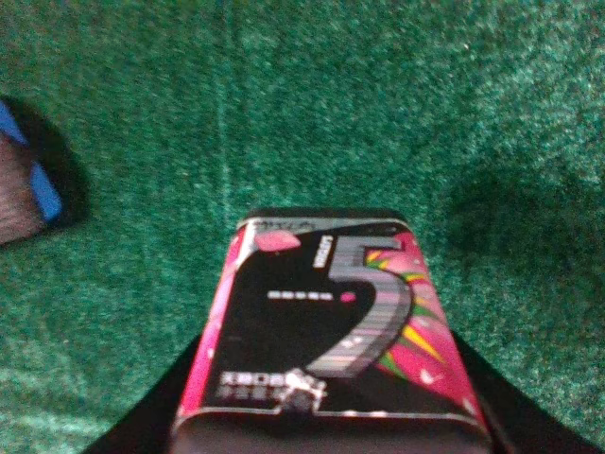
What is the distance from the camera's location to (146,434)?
77 mm

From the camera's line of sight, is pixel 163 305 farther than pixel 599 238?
Yes

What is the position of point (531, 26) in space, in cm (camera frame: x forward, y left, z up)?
(19.4, -7.8, 6.9)

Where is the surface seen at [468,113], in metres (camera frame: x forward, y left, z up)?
(0.208, -0.061, 0.042)

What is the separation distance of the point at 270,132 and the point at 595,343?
0.516 feet

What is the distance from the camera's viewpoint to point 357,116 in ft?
0.70

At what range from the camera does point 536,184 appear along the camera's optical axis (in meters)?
0.21

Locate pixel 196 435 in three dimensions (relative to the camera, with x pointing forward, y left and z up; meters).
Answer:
(0.075, 0.014, -0.027)

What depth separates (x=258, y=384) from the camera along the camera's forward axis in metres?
0.08

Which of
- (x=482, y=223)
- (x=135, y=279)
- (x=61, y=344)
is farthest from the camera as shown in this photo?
(x=61, y=344)

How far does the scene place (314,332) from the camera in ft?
0.30

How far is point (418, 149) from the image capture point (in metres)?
0.22

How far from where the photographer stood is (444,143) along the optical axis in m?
0.21

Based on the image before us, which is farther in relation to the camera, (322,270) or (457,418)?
(322,270)

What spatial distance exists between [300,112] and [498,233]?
9.0cm

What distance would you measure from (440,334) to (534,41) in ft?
0.47

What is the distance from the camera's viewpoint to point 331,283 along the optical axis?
10.3 cm

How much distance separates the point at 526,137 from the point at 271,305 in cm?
14.8

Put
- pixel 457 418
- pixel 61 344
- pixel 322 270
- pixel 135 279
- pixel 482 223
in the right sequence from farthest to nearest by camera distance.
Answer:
1. pixel 61 344
2. pixel 135 279
3. pixel 482 223
4. pixel 322 270
5. pixel 457 418

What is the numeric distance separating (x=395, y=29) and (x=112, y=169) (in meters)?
0.13

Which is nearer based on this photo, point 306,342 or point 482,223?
point 306,342

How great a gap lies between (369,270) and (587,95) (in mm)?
138

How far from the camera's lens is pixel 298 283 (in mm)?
103
